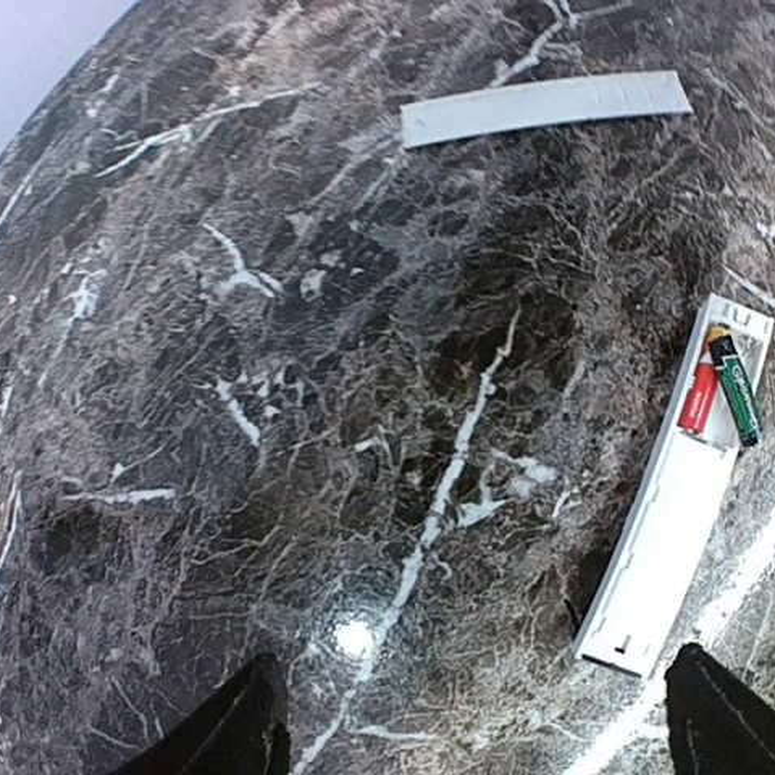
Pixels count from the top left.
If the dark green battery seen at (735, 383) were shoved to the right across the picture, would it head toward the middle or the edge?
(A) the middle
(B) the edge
B

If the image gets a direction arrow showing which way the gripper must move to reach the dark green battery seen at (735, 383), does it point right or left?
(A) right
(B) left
A

